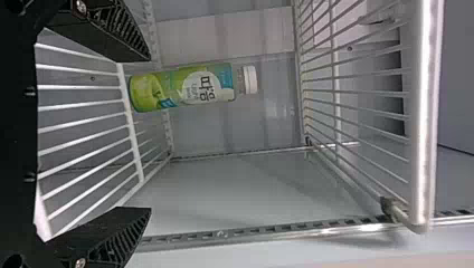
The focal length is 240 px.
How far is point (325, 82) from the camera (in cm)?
47.9
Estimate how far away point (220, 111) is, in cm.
51.4
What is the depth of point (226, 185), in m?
0.337
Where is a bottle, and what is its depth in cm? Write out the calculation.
Position in the image: (211, 83)
Edges: (130, 94), (256, 77)
Span in the image = √((256 - 130)² + (94 - 77)²) = 127 px
True span ≈ 17.5 cm
Distance from the camera = focal length × true span / span in the image = 240 × 17.5 / 127 = 33.1 cm
